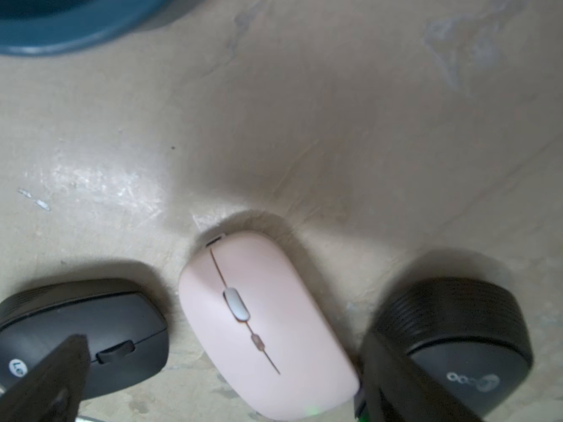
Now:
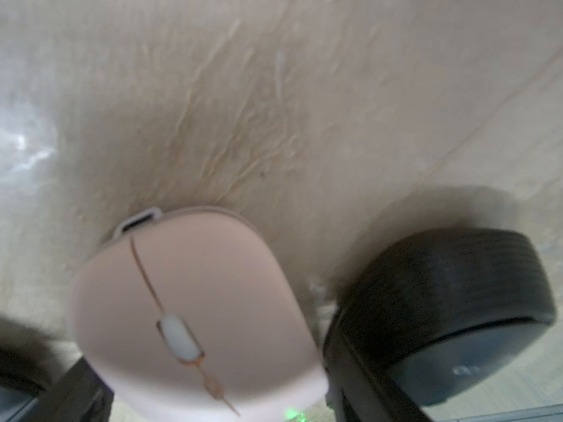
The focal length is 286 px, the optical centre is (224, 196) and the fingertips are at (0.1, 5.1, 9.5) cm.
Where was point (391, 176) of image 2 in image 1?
[405, 232]
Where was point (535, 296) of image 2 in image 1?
[511, 331]
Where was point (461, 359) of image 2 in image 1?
[454, 366]
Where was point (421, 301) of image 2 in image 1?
[424, 315]
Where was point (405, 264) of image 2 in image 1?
[413, 292]
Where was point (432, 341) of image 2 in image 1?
[431, 342]
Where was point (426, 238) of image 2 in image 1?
[433, 278]
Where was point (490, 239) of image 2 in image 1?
[477, 286]
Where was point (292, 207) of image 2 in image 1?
[338, 240]
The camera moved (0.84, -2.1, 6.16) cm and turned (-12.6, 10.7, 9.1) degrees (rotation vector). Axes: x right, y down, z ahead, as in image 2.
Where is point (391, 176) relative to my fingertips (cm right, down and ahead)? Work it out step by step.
Same point in image 1: (405, 232)
Lens distortion: small
With the camera's turn undone = (405, 232) rotated by (12.6, -10.7, -9.1) degrees = (337, 146)
Parallax in x = 337 − 391 = -54 px
Pixels from centre = 337 − 224 = 113 px
Depth = (focal length × move right − pixels from centre × move ahead) / parallax = (286 × 0.84 − 113 × 6.16) / (-54) = (240.24 − 696.08) / (-54) = -455.84 / (-54) = 8.4 cm
Right of the camera = (x − centre x) × depth / focal length = (391 − 224) × 8.4 / 286 = 4.9 cm
Down from the camera = (y − centre y) × depth / focal length = (176 − 196) × 8.4 / 286 = -0.6 cm
From the fingertips = (right, down, depth) − fingertips = (4.9, -0.6, 8.4) − (0.1, 5.1, 9.5) = (4.8, -5.7, -1.1) cm
Between the fingers? no
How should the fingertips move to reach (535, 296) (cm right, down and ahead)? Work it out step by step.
Same point in image 1: (511, 331)
Lens distortion: small
With the camera's turn undone = (511, 331) rotated by (12.6, -10.7, -9.1) degrees = (418, 214)
Parallax in x = 418 − 535 = -117 px
Pixels from centre = 418 − 224 = 194 px
Depth = (focal length × move right − pixels from centre × move ahead) / parallax = (286 × 0.84 − 194 × 6.16) / (-117) = (240.24 − 1195.04) / (-117) = -954.8 / (-117) = 8.2 cm
Right of the camera ≈ 9.0 cm
Down from the camera ≈ 2.7 cm
From the fingertips = (right, down, depth) − fingertips = (9.0, 2.7, 8.2) − (0.1, 5.1, 9.5) = (8.9, -2.4, -1.3) cm
Between the fingers? no
